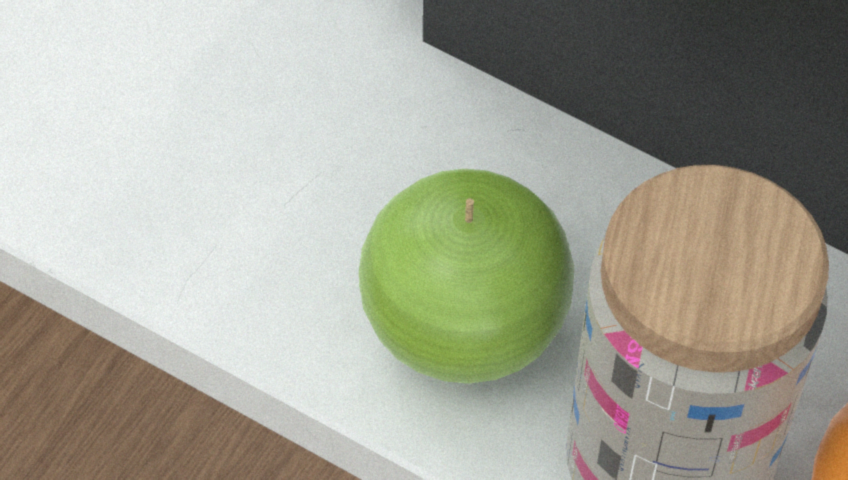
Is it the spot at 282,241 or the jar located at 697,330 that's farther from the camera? The spot at 282,241
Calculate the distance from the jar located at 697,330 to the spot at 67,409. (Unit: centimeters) 122 centimeters
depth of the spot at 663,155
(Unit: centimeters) 73 centimeters
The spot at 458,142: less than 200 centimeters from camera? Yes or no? Yes
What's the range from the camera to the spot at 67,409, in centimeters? 170 centimeters
